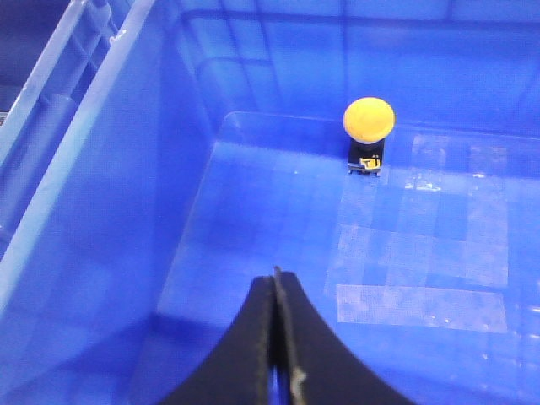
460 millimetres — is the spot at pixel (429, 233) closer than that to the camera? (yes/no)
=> yes
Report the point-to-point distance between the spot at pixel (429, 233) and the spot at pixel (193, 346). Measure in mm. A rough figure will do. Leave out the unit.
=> 220
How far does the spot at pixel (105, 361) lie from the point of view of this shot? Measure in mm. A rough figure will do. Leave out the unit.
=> 303
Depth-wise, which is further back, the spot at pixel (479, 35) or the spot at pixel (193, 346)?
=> spot at pixel (193, 346)
